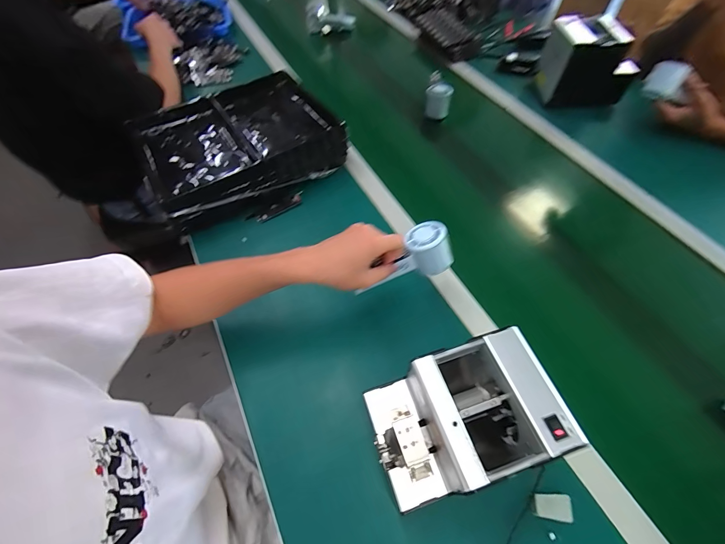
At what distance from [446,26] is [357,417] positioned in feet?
3.69

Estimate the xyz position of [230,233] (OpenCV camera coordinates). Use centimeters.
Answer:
(-24.9, -7.3, 63.3)

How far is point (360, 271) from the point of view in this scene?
43.6 cm

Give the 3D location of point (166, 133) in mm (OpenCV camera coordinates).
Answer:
(-429, -304, 734)

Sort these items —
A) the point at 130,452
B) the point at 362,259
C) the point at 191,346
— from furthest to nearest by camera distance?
1. the point at 191,346
2. the point at 362,259
3. the point at 130,452

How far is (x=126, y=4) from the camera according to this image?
44.08 inches

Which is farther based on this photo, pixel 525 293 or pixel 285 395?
pixel 525 293

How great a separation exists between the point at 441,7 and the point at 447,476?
4.214 feet

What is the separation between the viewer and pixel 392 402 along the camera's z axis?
1.277 feet

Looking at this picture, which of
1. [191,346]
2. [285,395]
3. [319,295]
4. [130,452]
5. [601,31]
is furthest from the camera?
[191,346]

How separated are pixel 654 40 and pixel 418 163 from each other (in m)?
0.67

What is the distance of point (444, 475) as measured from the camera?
0.35 metres

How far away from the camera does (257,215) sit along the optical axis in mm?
654

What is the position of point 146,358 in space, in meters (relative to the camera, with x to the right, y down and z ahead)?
(-0.783, 0.312, 1.218)

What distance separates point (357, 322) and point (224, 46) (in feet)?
3.21

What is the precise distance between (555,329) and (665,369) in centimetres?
23.0

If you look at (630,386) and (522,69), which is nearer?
(630,386)

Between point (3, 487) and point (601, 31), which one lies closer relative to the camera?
point (3, 487)

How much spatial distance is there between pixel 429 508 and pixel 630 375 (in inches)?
26.59

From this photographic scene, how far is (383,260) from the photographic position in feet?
1.52

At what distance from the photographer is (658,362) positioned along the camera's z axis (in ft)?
2.53

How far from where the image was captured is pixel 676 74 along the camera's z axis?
2.217 feet

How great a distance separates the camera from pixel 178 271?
42.8 cm
